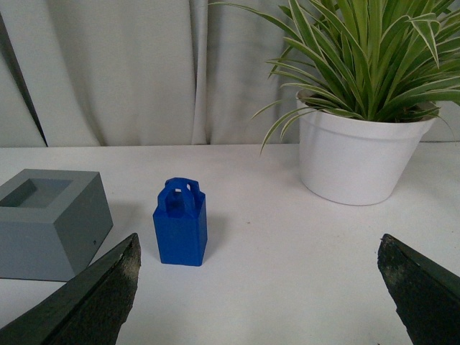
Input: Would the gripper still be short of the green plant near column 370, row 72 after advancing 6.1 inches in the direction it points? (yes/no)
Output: Yes
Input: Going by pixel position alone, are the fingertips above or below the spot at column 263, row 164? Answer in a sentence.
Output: In the photo, the fingertips are below the spot at column 263, row 164.
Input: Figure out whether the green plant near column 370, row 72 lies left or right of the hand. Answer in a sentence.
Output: The lateral correction needed for the green plant near column 370, row 72 is to the right.
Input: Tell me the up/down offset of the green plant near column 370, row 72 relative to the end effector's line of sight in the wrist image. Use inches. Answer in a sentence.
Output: Viewed through the wrist-mounted camera, the green plant near column 370, row 72 is displaced vertically from the gripper's boresight by 0.2 inches up.
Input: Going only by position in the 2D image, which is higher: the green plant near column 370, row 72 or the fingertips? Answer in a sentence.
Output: The green plant near column 370, row 72 is higher in the 2D image.
